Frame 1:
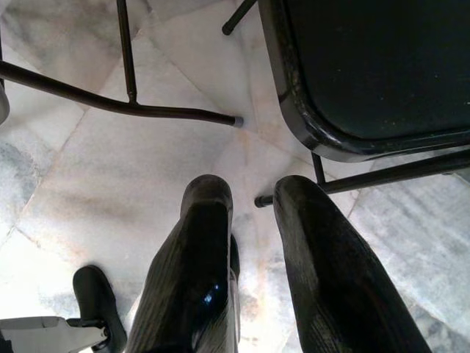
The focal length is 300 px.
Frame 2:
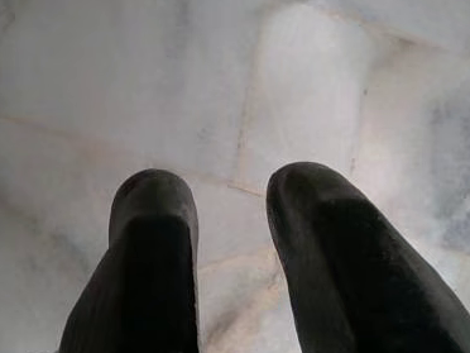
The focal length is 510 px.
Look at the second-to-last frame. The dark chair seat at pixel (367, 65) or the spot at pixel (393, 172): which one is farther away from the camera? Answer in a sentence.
The spot at pixel (393, 172) is farther.

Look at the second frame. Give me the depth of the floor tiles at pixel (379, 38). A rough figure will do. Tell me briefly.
Roughly 70 centimetres from the viewpoint.

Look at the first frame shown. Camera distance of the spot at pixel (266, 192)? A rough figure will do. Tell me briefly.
65 centimetres.

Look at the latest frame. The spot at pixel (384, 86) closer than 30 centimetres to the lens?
No

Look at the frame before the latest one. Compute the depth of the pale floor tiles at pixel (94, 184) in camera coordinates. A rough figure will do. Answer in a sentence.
It's about 66 centimetres away.

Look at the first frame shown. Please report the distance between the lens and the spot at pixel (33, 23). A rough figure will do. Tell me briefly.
About 69 centimetres.

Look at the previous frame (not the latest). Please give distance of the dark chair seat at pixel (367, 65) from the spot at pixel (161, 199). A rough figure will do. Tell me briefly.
Approximately 50 centimetres.

